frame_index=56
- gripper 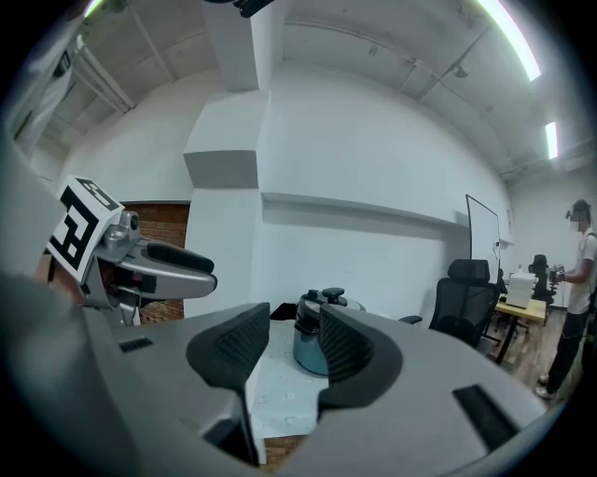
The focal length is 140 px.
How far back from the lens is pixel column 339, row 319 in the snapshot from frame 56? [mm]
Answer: 79
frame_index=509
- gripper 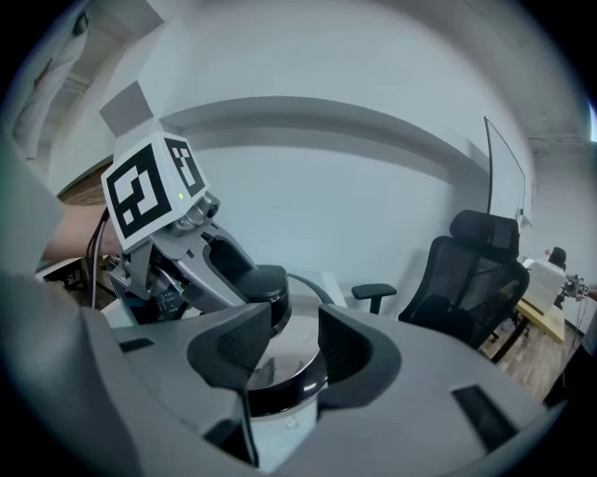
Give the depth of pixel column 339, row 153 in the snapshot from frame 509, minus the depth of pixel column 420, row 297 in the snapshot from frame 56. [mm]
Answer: -345
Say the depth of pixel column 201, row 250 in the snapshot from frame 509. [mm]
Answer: 118
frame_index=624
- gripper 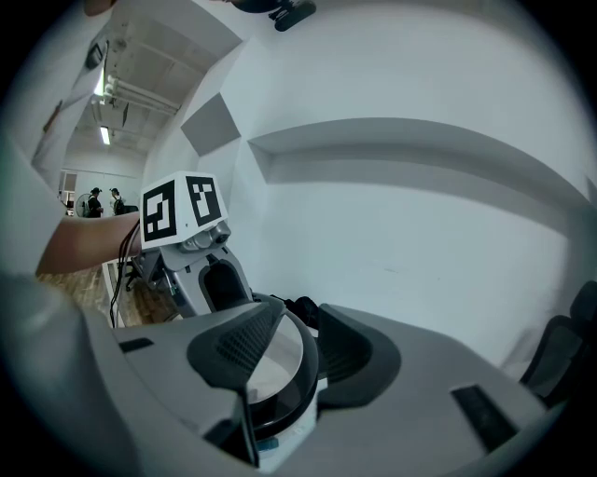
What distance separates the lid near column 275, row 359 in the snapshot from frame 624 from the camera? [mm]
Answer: 140
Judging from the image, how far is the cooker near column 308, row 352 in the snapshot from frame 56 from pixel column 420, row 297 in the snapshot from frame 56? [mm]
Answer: 1197
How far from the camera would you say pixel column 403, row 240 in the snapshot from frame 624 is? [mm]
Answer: 402
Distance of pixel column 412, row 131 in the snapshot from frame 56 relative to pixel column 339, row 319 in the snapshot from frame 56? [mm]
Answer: 1704
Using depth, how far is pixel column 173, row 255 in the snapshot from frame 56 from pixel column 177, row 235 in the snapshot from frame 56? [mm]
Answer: 938
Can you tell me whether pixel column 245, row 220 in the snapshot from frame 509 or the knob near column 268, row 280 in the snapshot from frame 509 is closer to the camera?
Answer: knob near column 268, row 280 in the snapshot from frame 509
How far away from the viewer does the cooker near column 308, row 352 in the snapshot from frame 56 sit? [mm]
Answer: 361
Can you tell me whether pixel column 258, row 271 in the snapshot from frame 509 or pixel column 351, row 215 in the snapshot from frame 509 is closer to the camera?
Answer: pixel column 258, row 271 in the snapshot from frame 509
